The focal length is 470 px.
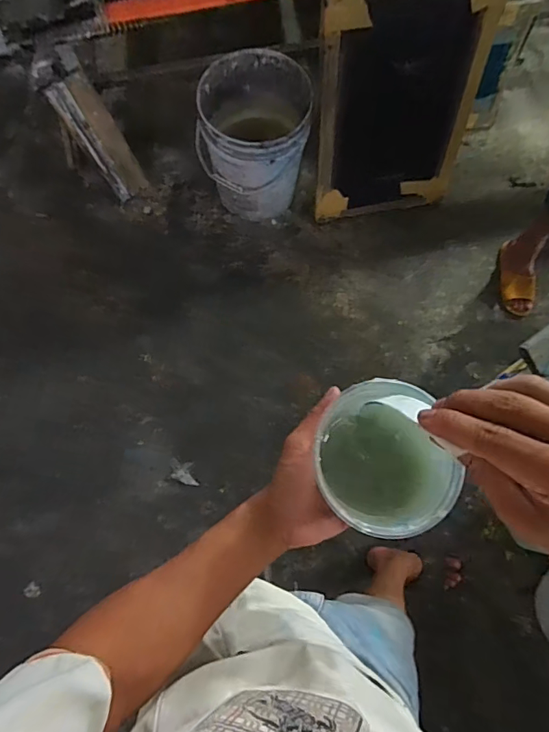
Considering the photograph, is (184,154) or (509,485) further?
(184,154)

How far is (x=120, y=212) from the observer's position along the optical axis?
156.0 centimetres

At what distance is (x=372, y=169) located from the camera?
1.395 m

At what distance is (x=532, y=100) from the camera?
1.677m

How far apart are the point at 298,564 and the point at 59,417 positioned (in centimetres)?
82.3

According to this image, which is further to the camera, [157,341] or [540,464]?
[157,341]

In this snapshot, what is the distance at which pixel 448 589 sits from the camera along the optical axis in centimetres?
124.4

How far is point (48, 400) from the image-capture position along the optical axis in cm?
143.4

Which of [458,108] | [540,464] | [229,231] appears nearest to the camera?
[540,464]

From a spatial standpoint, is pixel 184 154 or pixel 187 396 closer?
pixel 187 396

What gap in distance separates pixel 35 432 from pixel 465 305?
1.359 m

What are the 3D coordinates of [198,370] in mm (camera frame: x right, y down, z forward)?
(-228, 15, 1422)

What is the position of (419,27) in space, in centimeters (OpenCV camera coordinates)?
(33.9, -79.1, 110.3)

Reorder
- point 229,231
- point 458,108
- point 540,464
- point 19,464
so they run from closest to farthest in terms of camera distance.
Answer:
point 540,464, point 458,108, point 19,464, point 229,231

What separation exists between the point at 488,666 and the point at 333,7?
1.566 meters

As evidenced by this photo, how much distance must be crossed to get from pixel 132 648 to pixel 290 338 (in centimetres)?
115.8

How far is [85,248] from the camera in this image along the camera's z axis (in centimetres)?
154.3

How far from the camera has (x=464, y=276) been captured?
1.472 metres

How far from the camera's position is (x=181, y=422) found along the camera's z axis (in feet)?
4.513

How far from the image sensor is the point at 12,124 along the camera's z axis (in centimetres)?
163.8

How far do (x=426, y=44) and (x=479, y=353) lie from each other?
32.61 inches

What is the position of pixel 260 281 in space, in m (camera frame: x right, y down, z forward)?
(-0.045, -0.272, 1.519)

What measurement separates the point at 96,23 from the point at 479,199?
1202 millimetres
